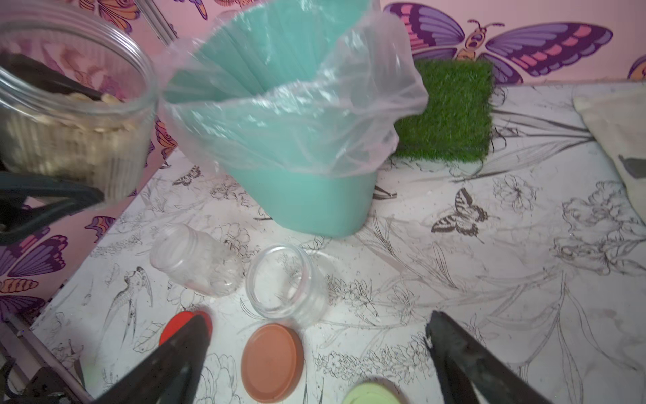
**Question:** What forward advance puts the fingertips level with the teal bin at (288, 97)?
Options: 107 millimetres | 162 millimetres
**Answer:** 107 millimetres

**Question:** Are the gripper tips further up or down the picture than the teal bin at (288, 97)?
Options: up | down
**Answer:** down

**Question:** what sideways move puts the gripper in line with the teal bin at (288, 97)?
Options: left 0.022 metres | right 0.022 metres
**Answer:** left 0.022 metres

